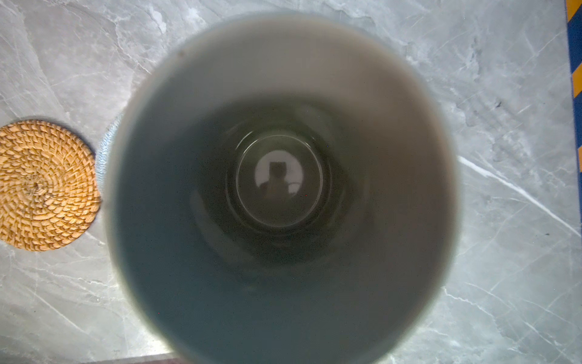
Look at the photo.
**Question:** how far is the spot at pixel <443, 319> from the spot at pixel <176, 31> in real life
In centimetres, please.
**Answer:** about 35.6 cm

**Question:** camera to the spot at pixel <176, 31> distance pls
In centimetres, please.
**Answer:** about 18.3 cm

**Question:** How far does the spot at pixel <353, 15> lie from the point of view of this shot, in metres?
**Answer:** about 0.187 m

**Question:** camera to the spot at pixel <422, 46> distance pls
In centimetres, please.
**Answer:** about 18.9 cm

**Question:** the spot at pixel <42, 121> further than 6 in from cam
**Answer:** yes

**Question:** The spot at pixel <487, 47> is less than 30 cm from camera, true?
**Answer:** yes

